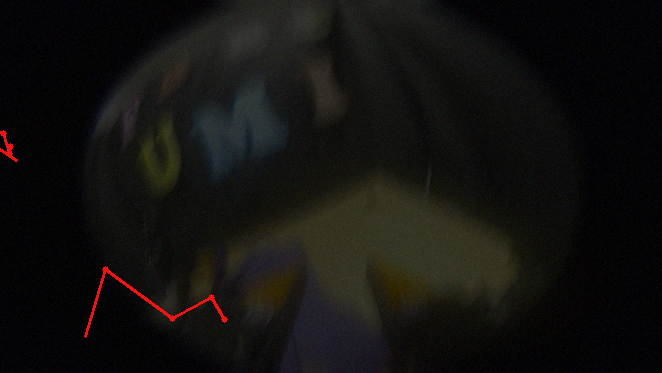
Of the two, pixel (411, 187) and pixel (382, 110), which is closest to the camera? Pixel (382, 110)
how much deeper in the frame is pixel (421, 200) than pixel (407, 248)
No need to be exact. 0.16 m
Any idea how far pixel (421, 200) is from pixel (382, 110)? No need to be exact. 0.47 m
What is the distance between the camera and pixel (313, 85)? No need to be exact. 0.55 m
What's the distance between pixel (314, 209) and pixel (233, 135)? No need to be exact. 0.50 m
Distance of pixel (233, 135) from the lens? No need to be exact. 0.52 m
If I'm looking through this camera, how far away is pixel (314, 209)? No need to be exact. 0.75 m
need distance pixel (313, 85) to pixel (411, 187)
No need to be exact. 0.74 m
